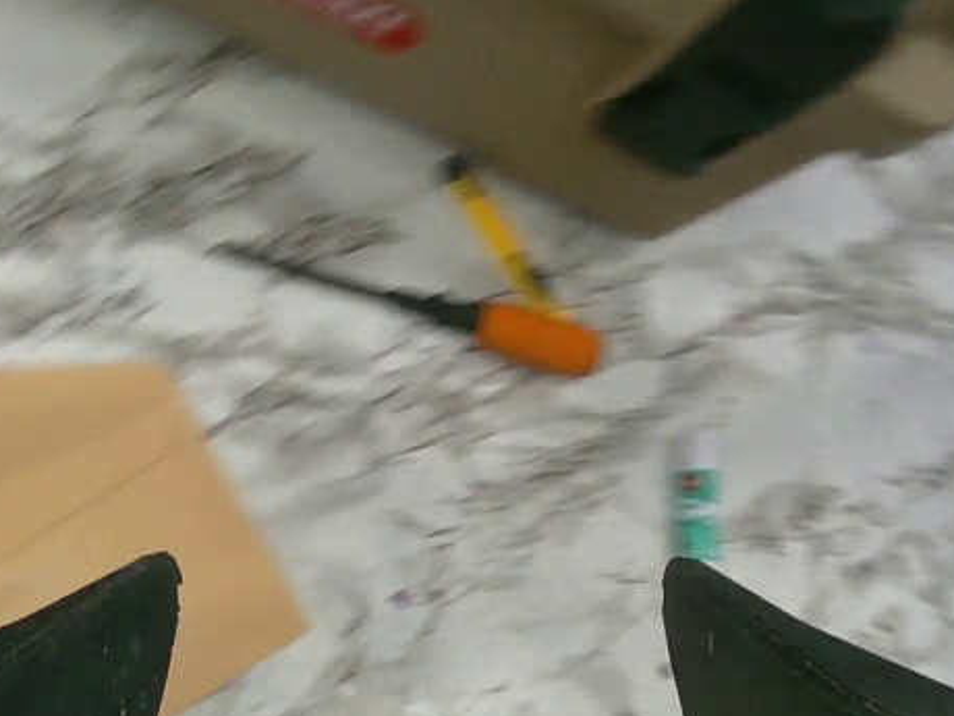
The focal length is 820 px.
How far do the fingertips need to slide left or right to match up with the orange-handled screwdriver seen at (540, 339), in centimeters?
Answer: right by 4.7 centimetres
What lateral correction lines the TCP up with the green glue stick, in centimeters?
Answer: right by 13.8 centimetres
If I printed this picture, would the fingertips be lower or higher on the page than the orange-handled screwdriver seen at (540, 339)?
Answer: lower
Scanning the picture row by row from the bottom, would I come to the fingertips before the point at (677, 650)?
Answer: no
